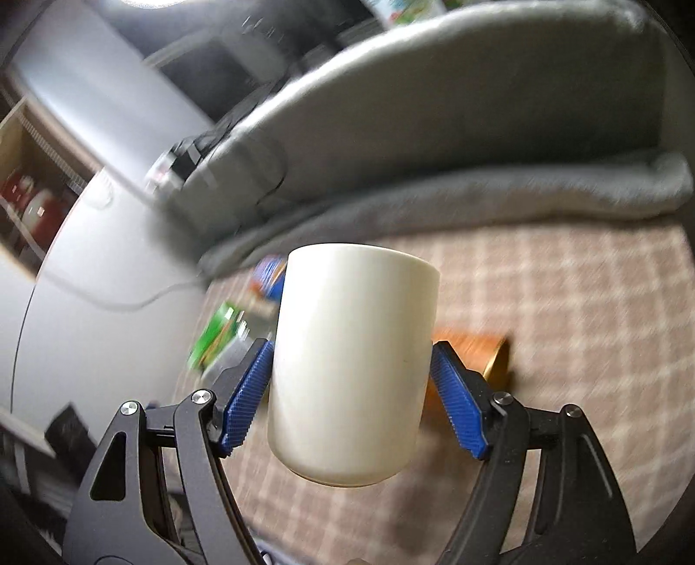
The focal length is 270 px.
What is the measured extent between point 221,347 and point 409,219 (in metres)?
0.250

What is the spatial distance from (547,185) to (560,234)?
0.050 m

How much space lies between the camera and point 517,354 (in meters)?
0.176

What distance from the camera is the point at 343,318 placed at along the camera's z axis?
0.089m

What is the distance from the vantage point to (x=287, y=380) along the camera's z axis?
0.306 ft

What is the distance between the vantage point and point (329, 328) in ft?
0.294

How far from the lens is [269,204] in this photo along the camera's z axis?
1.287 ft

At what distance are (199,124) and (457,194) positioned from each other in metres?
0.707

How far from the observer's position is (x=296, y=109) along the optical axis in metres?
0.240

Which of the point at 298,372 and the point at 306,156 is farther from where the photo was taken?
the point at 306,156

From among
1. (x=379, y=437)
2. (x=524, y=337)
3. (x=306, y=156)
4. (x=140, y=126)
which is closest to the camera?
(x=379, y=437)

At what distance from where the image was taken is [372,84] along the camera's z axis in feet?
0.650

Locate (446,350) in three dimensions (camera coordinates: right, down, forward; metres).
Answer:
(0.042, 0.033, 0.107)

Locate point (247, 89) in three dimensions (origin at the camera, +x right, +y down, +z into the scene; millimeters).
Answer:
(-393, -717, 800)

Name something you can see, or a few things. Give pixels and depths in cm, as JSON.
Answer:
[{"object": "white cup", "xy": [352, 369], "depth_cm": 8.5}]

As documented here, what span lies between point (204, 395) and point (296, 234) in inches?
12.47

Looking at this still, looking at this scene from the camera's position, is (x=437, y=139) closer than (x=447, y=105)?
No

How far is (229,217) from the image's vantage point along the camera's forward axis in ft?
1.478
